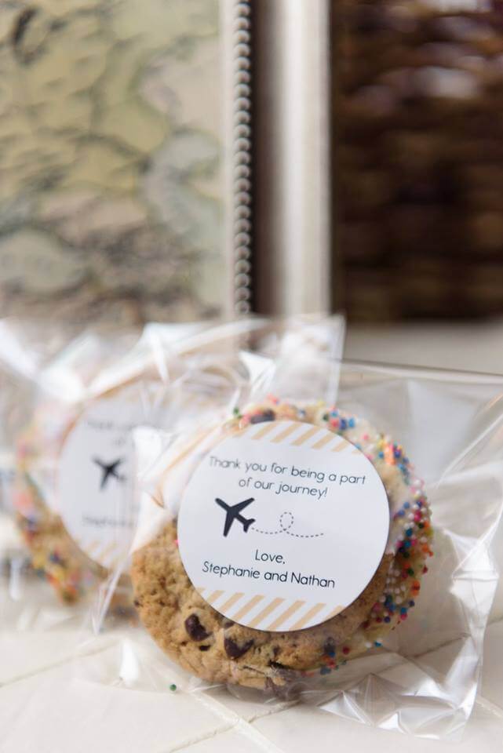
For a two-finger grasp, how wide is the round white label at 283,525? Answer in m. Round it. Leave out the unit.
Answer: 0.05
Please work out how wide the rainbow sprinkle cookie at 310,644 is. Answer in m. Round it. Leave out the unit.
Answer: 0.07
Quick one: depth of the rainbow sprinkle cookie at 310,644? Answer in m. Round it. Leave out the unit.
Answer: 0.28
